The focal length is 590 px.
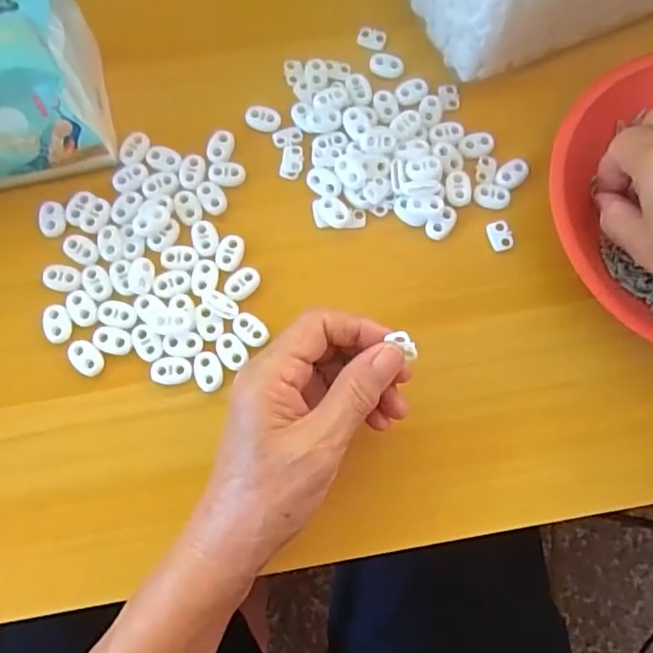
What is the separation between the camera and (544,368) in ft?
1.145

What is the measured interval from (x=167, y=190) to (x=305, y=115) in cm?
9.8

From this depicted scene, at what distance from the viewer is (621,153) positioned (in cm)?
31.5

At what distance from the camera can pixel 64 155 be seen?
339 millimetres

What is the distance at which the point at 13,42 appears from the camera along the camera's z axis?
29.6 cm

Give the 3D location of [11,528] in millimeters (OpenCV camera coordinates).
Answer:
(-164, 105, 308)

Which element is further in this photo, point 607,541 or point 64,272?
point 607,541

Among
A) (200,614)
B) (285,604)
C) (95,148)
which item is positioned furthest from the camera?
(285,604)

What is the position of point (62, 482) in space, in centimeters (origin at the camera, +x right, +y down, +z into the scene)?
(-13.9, 8.2, 31.2)

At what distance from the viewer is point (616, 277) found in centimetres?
34.5

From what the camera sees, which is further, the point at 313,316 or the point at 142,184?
the point at 142,184

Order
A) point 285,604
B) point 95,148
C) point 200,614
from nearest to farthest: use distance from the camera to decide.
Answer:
point 200,614 < point 95,148 < point 285,604

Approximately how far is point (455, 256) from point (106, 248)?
0.210 m

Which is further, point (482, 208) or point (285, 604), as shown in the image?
point (285, 604)

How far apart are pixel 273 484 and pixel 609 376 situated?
0.211 m

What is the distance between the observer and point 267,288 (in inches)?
13.79

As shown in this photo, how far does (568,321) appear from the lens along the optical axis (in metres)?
0.353

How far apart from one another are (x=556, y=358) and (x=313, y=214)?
168 mm

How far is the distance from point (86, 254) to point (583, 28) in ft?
1.093

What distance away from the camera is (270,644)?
2.544 ft

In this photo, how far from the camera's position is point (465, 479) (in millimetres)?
339

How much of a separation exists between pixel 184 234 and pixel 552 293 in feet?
0.735

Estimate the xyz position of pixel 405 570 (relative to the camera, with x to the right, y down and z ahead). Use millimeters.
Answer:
(53, 164, 396)
